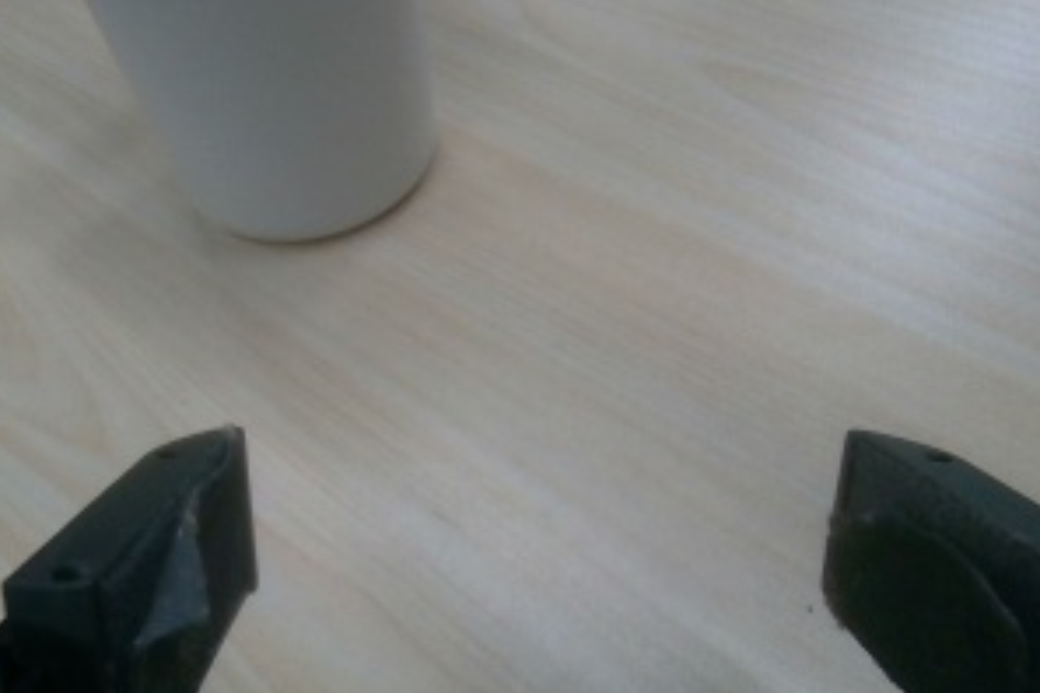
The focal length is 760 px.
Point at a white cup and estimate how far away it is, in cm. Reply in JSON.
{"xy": [274, 78], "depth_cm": 15.8}
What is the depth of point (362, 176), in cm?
18.5
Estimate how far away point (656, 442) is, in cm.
15.6
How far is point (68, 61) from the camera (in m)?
0.26
